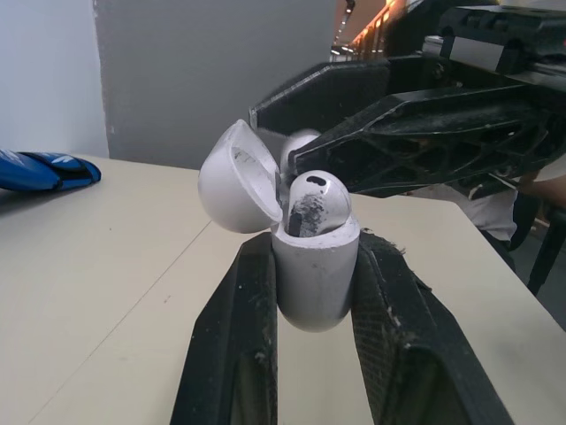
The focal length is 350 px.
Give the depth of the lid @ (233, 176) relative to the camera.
3 in
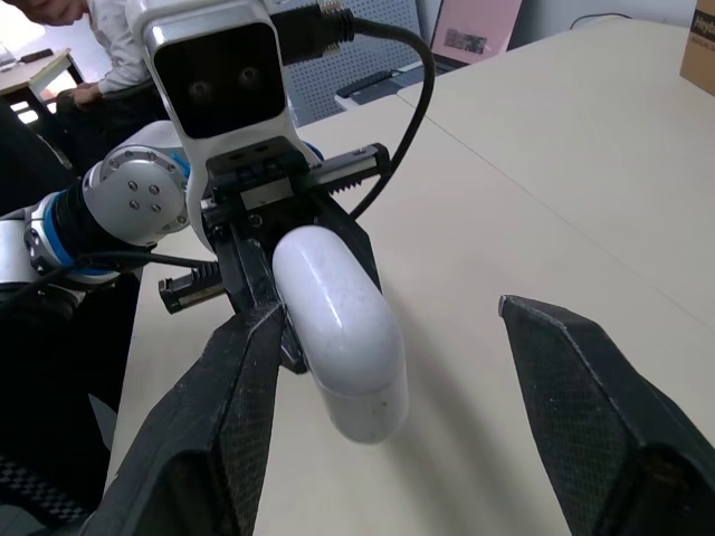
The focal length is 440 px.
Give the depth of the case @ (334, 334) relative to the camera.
4 in
